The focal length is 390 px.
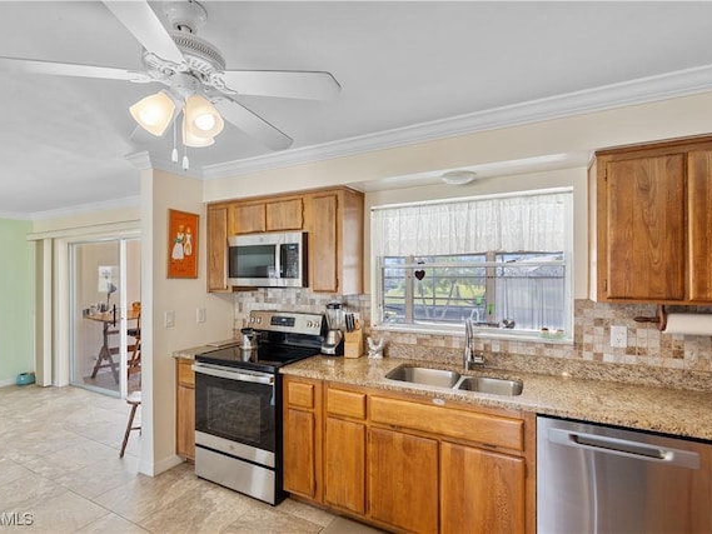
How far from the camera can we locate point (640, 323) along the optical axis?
7.13 feet

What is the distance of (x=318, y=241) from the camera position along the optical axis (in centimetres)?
279

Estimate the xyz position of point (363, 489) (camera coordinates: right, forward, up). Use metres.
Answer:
(0.04, 2.25, -1.29)

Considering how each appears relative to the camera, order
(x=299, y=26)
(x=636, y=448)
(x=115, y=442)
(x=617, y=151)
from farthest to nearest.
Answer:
(x=115, y=442) > (x=617, y=151) > (x=636, y=448) > (x=299, y=26)

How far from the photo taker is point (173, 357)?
297 centimetres

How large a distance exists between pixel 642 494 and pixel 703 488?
21 cm

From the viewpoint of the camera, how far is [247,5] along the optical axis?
1.27 metres

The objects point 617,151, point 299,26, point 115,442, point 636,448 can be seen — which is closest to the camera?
point 299,26

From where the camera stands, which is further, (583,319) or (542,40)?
(583,319)

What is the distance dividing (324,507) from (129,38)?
105 inches

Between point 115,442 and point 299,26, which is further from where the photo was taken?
point 115,442

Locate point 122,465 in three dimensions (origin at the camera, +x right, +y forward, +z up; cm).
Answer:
(-184, 300, -156)

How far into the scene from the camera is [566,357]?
2.34 metres

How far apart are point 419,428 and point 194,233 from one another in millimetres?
2293

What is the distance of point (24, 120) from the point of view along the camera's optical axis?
216cm

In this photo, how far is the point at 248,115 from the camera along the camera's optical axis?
1.48 meters

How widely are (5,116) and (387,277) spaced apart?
254 cm

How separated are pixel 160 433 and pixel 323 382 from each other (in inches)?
57.7

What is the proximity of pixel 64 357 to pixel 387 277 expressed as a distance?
4.87m

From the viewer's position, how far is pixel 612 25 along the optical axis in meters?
1.44

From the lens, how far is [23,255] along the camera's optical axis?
205 inches

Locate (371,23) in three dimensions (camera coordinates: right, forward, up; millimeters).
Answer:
(52, 1384, 869)

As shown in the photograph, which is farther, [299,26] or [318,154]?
[318,154]
